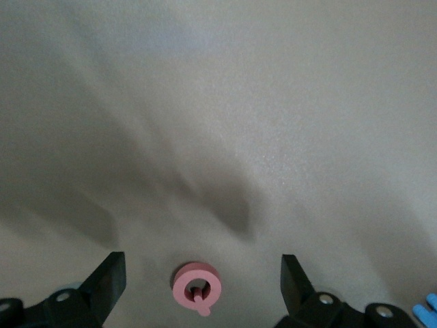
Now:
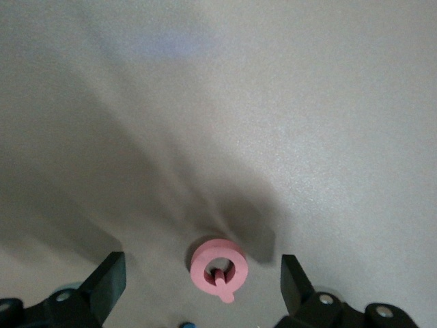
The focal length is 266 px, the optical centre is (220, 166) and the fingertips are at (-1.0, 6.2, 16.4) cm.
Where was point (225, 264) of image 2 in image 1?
[202, 283]
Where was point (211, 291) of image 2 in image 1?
[190, 306]
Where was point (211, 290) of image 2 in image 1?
[190, 305]
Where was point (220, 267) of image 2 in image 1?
[198, 285]
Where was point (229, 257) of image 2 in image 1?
[205, 278]
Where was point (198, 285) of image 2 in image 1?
[179, 301]
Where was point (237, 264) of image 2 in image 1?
[212, 283]
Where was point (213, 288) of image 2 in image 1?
[192, 303]
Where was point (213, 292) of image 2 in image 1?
[192, 307]
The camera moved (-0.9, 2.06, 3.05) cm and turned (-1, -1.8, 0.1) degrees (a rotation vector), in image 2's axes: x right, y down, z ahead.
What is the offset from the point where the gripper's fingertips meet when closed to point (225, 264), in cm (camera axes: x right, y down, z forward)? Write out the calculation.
Match in image 1: (202, 283)
Lens distortion: small
Without the rotation = (202, 283) rotated by (1, 1.8, -0.1) degrees = (211, 277)
Disparity in x = 211 - 225 = -14 px
Pixels from centre = 211 - 220 = -9 px
Depth = (focal length · move right - pixels from centre · move ahead) / disparity = (266 · (-0.9) - (-9) · 3.05) / (-14) = (-239.4 - (-27.45)) / (-14) = -211.95 / (-14) = 15.1 cm
Right of the camera = (x - centre x) · depth / focal length = (225 - 220) · 15.1 / 266 = 0.3 cm
Down from the camera = (y - centre y) · depth / focal length = (264 - 166) · 15.1 / 266 = 5.6 cm
From the fingertips = (right, down, depth) - fingertips = (0.3, 5.6, 15.1) - (-1.0, 6.2, 16.4) = (1.3, -0.6, -1.3) cm
Between the fingers? yes
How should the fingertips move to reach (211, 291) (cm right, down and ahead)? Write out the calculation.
Match in image 1: (190, 306)
Lens distortion: small
Without the rotation = (190, 306) rotated by (1, 1.8, -0.1) degrees = (199, 300)
Disparity in x = 199 - 211 = -12 px
Pixels from centre = 199 - 220 = -21 px
Depth = (focal length · move right - pixels from centre · move ahead) / disparity = (266 · (-0.9) - (-21) · 3.05) / (-12) = (-239.4 - (-64.05)) / (-12) = -175.35 / (-12) = 14.6 cm
Right of the camera = (x - centre x) · depth / focal length = (211 - 220) · 14.6 / 266 = -0.5 cm
Down from the camera = (y - centre y) · depth / focal length = (291 - 166) · 14.6 / 266 = 6.9 cm
From the fingertips = (right, down, depth) - fingertips = (-0.5, 6.9, 14.6) - (-1.0, 6.2, 16.4) = (0.5, 0.7, -1.8) cm
Between the fingers? yes
